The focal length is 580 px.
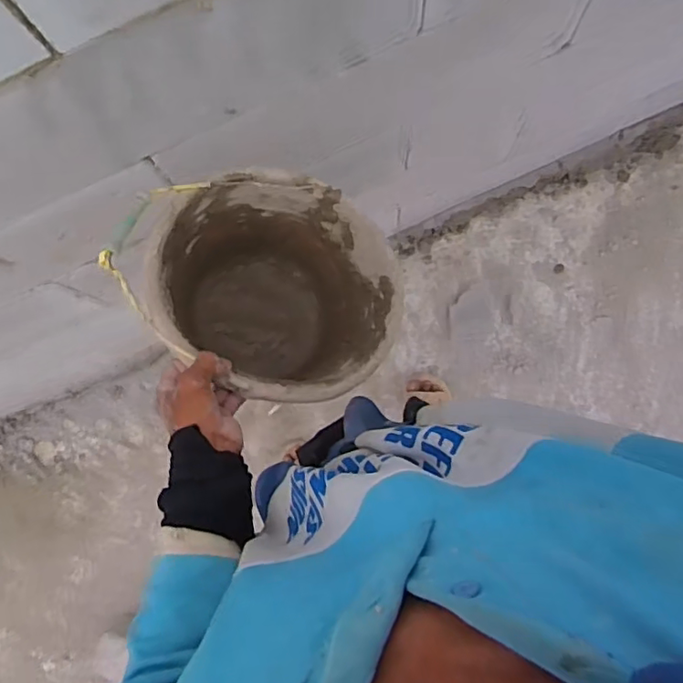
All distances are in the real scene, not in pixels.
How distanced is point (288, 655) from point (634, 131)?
59.42 inches

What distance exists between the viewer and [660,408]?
1396 mm

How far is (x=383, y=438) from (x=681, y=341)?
4.039ft

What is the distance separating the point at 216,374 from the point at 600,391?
44.68 inches

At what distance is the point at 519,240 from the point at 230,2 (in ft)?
3.52

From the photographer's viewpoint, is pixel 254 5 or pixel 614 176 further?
pixel 614 176

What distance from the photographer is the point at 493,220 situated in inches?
57.20

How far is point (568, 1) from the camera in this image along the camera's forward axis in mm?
755

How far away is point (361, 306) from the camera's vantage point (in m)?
0.76

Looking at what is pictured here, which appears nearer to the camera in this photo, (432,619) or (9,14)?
(432,619)

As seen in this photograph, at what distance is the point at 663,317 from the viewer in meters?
1.43

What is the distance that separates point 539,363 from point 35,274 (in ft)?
3.65

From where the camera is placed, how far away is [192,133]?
67.3 cm

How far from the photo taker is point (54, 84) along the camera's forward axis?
0.51m

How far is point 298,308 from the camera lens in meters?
0.84

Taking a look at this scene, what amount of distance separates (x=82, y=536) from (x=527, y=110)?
1398 millimetres

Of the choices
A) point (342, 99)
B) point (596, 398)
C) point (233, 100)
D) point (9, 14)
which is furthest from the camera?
point (596, 398)

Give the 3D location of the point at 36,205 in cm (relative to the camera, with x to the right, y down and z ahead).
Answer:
(-35.6, -15.9, 68.0)

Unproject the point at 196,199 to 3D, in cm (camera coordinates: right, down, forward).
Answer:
(-16.0, -15.7, 64.3)

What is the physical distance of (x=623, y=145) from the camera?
142.3 cm

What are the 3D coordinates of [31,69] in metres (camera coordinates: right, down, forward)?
(-0.258, -0.226, 0.484)

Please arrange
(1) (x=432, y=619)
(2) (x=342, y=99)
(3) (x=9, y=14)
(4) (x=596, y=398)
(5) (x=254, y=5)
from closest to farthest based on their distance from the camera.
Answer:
(1) (x=432, y=619)
(3) (x=9, y=14)
(5) (x=254, y=5)
(2) (x=342, y=99)
(4) (x=596, y=398)

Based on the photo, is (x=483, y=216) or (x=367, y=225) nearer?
(x=367, y=225)
